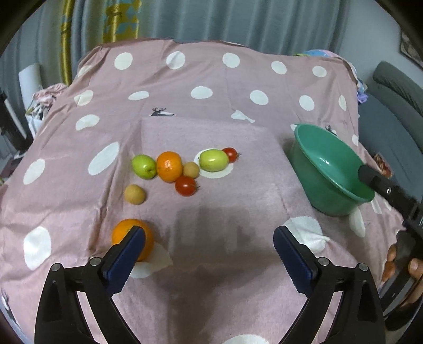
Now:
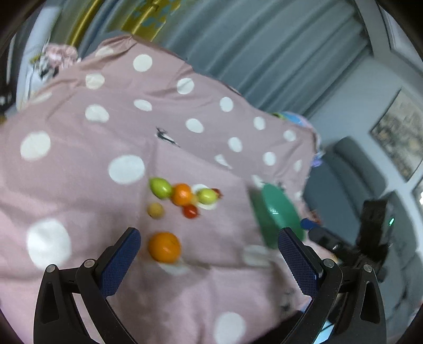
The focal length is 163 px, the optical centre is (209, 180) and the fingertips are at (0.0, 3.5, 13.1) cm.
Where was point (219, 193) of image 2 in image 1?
[234, 152]
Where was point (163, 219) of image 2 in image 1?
[146, 202]
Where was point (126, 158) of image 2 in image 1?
[106, 148]
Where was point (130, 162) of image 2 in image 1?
[109, 150]
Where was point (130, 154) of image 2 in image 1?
[111, 143]
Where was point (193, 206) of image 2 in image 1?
[189, 178]
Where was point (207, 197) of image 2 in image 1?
[211, 161]
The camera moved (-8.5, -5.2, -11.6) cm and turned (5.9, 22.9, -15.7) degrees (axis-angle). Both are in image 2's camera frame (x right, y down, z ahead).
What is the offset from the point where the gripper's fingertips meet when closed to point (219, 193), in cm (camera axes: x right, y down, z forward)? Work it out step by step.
Match in image 1: (234, 152)
Lens distortion: small
With the camera's turn undone = (234, 152) rotated by (-5.9, -22.9, 15.7) degrees = (173, 168)
Shift in x = 173 - 219 = -46 px
Pixels from centre = 173 - 209 = -36 px
Depth = (focal length · move right - pixels from centre · move ahead) / shift = (163 · (-8.5) - (-36) · (-11.6)) / (-46) = (-1385.5 - 417.6) / (-46) = -1803.1 / (-46) = 39.2 cm
Right of the camera = (x - centre x) · depth / focal length = (219 - 209) · 39.2 / 163 = 2.4 cm
Down from the camera = (y - centre y) · depth / focal length = (193 - 180) · 39.2 / 163 = 3.1 cm
Offset = (right, down, depth) - fingertips = (2.4, 3.1, 39.2) - (0.0, 3.5, 13.1) = (2.4, -0.4, 26.1) cm
Would the fingertips close on that exact spot? no
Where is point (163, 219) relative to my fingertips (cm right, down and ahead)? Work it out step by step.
Match in image 1: (146, 202)
Lens distortion: small
With the camera's turn undone = (146, 202) rotated by (-5.9, -22.9, 15.7) degrees = (42, 194)
Shift in x = 42 - 163 = -121 px
Pixels from centre = 42 - 209 = -167 px
Depth = (focal length · move right - pixels from centre · move ahead) / shift = (163 · (-8.5) - (-167) · (-11.6)) / (-121) = (-1385.5 - 1937.2) / (-121) = -3322.7 / (-121) = 27.5 cm
Right of the camera ≈ -8.2 cm
Down from the camera ≈ 6.8 cm
Offset = (right, down, depth) - fingertips = (-8.2, 6.8, 27.5) - (0.0, 3.5, 13.1) = (-8.2, 3.3, 14.4) cm
Would the fingertips close on that exact spot? no
